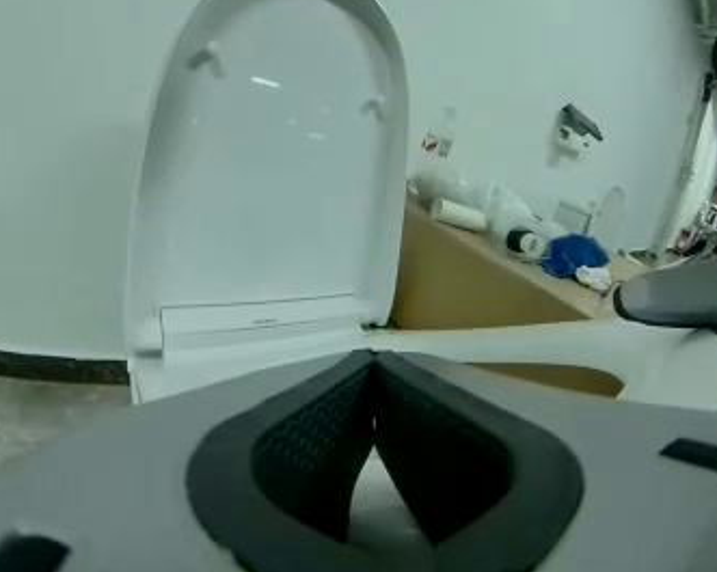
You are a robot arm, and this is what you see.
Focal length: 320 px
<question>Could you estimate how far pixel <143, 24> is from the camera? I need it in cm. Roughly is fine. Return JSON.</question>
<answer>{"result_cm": 40}</answer>
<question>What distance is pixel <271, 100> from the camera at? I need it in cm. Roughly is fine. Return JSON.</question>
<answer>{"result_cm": 37}</answer>
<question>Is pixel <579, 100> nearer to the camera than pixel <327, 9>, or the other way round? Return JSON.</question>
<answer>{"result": "pixel <327, 9>"}</answer>
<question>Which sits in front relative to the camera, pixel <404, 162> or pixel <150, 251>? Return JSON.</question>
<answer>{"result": "pixel <150, 251>"}</answer>
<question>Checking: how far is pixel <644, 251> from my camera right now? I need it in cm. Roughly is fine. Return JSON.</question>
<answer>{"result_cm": 264}</answer>
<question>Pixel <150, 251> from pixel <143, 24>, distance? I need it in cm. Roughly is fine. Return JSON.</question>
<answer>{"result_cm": 43}</answer>
